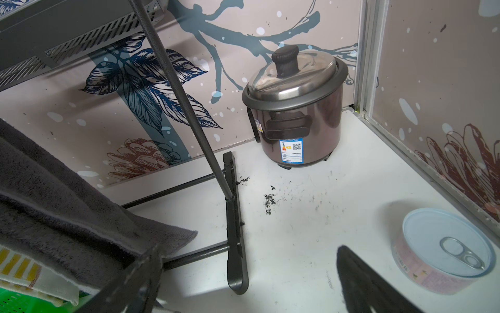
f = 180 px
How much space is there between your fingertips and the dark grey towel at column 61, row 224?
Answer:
Distance from the fingertips to the dark grey towel at column 61, row 224: 0.219 m.
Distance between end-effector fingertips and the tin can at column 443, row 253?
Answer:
The tin can at column 443, row 253 lies roughly 0.246 m from the fingertips.
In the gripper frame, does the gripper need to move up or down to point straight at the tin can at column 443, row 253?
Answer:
In gripper coordinates, pointing straight at the tin can at column 443, row 253 requires the gripper to move down.
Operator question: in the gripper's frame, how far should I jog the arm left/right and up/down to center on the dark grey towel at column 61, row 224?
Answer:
The in-plane displacement from the gripper axis to the dark grey towel at column 61, row 224 amounts to 0.199 m left and 0.056 m down.
